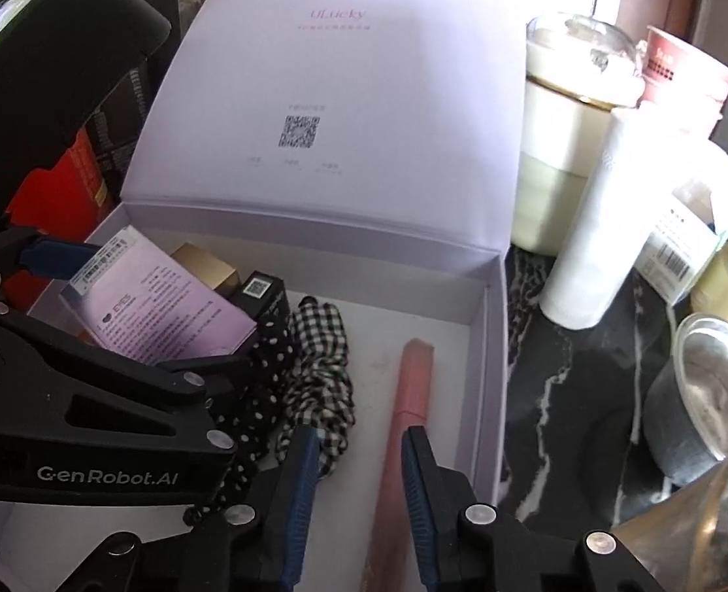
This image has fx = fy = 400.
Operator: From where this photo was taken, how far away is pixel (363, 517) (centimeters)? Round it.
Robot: Maybe 15 cm.
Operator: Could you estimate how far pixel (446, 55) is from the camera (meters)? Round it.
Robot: Around 0.19 m.
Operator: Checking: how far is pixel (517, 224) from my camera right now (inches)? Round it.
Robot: Roughly 10 in from the viewpoint.
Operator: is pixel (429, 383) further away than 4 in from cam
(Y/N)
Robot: Y
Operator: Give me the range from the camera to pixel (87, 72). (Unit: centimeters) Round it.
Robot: Approximately 5 cm.
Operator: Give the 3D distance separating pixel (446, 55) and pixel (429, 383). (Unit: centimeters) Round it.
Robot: They're about 17 cm apart.
